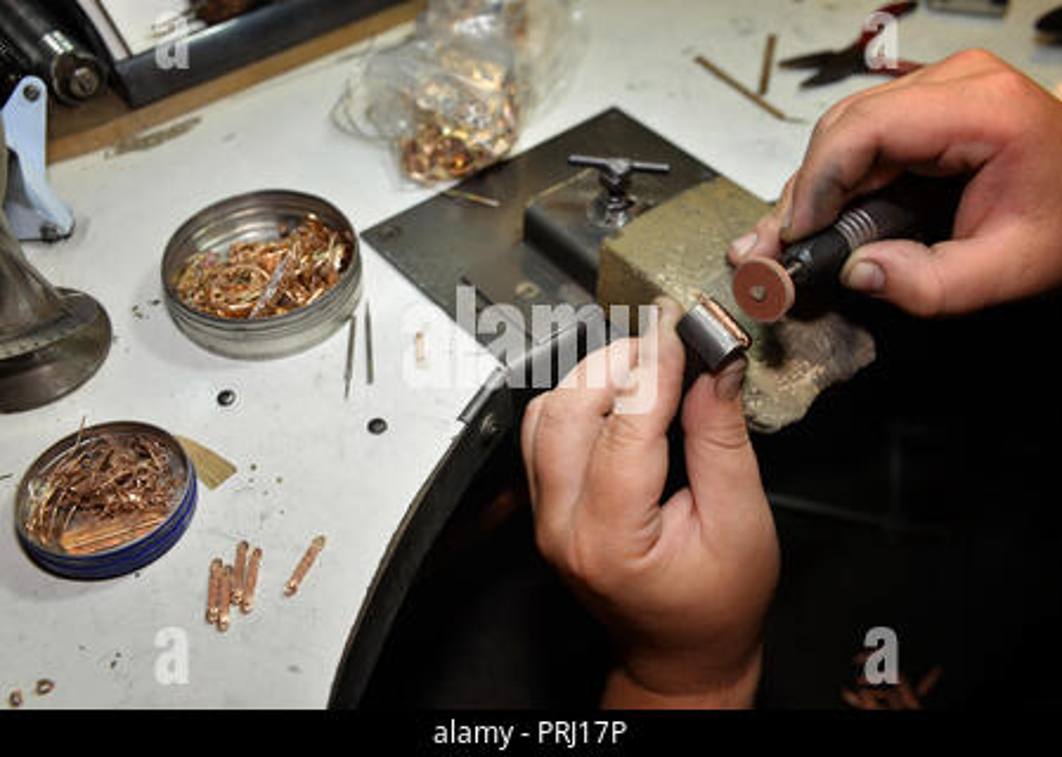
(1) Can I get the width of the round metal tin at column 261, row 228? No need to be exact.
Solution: 9 centimeters.
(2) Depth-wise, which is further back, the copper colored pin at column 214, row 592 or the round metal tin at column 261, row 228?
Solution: The round metal tin.
